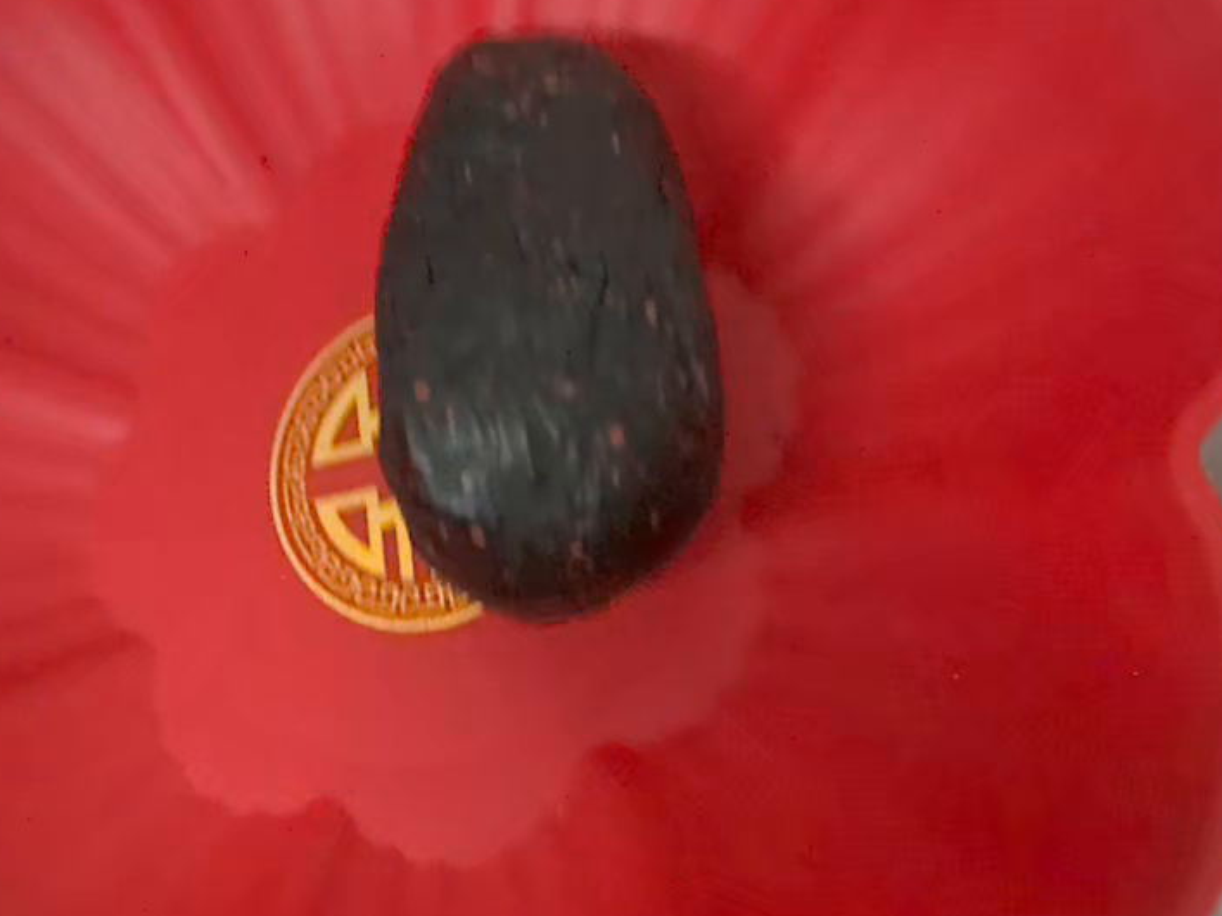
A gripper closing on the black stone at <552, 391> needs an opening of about 4.7cm.
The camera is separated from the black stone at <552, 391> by 15.4cm.
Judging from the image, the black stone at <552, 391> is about 8.2cm long.
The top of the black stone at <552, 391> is 5.8cm above the tabletop.
